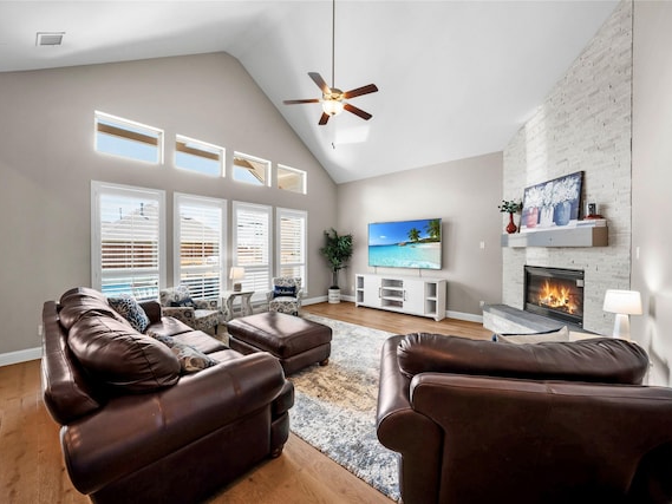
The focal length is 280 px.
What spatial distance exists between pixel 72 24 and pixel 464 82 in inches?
177

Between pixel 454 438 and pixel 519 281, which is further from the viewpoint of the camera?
pixel 519 281

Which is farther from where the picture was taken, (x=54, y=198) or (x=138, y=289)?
(x=138, y=289)

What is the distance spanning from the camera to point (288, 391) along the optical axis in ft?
5.87

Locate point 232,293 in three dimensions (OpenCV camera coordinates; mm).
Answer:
(-1690, 679, 4593)

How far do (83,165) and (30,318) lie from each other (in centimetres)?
193

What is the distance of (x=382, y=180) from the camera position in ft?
20.4

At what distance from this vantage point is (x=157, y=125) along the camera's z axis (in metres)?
4.29

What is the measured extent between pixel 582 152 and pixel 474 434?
3684 millimetres

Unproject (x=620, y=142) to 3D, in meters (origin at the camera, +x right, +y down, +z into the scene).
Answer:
(2.89, -1.11, 2.67)

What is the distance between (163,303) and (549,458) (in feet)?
14.0

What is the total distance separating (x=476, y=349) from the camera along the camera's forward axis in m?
1.13

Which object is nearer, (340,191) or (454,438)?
(454,438)

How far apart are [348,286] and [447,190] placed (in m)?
3.18

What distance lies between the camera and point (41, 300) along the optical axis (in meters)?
3.45

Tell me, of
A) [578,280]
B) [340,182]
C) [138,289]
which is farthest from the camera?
[340,182]

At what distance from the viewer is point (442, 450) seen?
105 centimetres

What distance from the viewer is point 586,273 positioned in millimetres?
3071

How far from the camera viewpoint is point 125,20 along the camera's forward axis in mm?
3052

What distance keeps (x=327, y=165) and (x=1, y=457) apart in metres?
6.20

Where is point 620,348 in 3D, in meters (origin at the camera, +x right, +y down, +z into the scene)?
(1.21, 0.41, 1.11)

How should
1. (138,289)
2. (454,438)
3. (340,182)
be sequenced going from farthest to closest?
(340,182) > (138,289) > (454,438)

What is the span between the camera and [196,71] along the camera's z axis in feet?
15.2
